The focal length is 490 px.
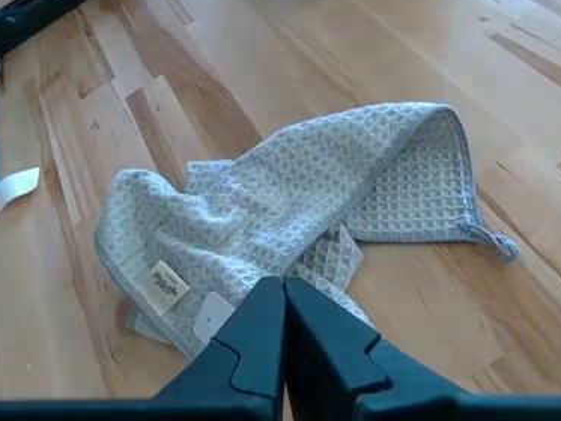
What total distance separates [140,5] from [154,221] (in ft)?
1.191

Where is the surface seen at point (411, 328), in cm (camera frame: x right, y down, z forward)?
(7.3, 6.7, 28.1)

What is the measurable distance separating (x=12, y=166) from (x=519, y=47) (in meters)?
0.459

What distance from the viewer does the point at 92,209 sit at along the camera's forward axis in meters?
0.405

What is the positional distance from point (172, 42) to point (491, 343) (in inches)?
15.80

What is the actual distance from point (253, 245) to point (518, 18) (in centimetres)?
26.3

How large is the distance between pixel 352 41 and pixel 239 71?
3.98 inches

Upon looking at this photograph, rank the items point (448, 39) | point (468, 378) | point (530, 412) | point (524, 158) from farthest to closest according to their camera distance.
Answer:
point (448, 39) > point (524, 158) > point (468, 378) > point (530, 412)

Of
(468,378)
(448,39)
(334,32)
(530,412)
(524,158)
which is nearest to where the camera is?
(530,412)

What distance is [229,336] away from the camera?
0.243 ft

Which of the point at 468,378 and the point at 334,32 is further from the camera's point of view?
the point at 334,32

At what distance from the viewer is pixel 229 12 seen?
1.604ft

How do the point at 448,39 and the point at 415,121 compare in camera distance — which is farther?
the point at 448,39

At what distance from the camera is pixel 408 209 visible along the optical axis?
0.312m

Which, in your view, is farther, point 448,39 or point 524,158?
point 448,39

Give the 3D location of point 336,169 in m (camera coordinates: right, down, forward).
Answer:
(0.036, -0.027, 0.322)

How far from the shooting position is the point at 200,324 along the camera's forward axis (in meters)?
0.278

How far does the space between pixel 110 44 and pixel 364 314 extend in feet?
1.382

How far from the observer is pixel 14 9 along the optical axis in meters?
0.578

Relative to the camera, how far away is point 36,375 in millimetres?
337

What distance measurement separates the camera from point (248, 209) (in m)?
0.308

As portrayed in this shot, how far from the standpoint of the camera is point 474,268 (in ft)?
0.946

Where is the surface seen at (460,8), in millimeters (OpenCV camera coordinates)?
(141, -159, 395)
